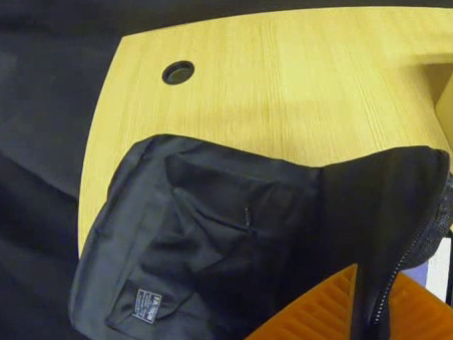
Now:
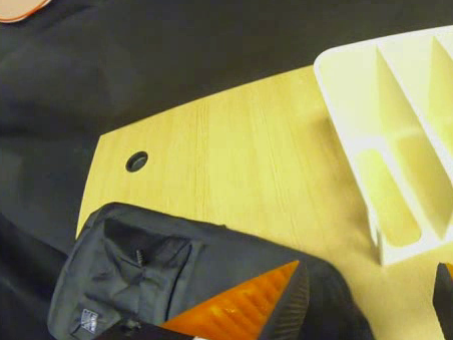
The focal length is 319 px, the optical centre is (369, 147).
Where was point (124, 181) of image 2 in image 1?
[160, 94]
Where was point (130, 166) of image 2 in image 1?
[168, 78]
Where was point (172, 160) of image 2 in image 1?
[231, 78]
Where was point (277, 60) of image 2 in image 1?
out of view
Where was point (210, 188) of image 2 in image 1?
[288, 118]
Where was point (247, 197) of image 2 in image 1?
[336, 135]
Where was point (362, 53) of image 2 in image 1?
out of view
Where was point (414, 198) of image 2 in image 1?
out of view
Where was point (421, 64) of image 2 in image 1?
out of view
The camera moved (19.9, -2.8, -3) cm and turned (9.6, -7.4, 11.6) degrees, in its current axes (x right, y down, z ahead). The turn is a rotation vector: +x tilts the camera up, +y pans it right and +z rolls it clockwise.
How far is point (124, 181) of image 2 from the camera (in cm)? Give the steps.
Match in image 1: (160, 94)
Lens distortion: too large to triangulate
Estimated depth: about 48.3 cm
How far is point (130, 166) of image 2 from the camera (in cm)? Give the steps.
Match in image 1: (168, 78)
Lens distortion: too large to triangulate
Estimated depth: about 50.4 cm
